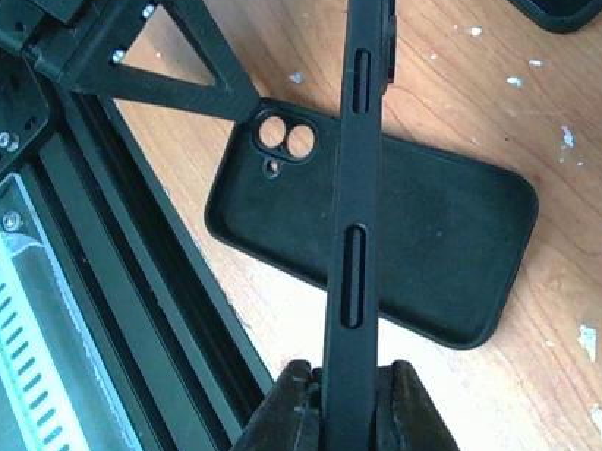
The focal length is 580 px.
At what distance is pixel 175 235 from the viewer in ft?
1.047

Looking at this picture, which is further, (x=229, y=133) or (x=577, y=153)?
(x=229, y=133)

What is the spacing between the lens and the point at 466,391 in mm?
237

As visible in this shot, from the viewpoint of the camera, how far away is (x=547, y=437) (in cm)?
22.1

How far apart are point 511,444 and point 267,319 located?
12.2 cm

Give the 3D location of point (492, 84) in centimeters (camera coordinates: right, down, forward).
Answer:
(8.4, -6.2, 24.2)

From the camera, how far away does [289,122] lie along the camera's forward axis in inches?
11.26

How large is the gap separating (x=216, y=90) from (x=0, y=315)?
0.719ft

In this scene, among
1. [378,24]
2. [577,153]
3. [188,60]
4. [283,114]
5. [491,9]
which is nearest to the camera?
[378,24]

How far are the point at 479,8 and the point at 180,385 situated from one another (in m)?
0.234

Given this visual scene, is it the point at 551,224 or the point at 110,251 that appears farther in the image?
the point at 110,251

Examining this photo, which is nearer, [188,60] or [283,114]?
[283,114]

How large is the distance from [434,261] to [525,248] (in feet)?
0.126

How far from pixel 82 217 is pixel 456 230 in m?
0.220

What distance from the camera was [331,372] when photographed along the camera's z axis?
8.3 cm

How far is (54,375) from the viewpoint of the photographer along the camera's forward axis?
34.2cm

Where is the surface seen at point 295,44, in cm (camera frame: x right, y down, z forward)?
(-0.3, -9.3, 29.1)

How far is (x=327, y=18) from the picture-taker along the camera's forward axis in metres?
0.283

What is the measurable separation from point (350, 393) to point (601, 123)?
0.625 feet

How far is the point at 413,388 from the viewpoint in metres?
0.081

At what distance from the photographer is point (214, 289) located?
303 millimetres

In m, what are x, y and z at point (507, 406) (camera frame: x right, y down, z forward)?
(0.083, 0.072, 0.229)

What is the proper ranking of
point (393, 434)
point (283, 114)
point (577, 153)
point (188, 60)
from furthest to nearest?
point (188, 60) → point (283, 114) → point (577, 153) → point (393, 434)
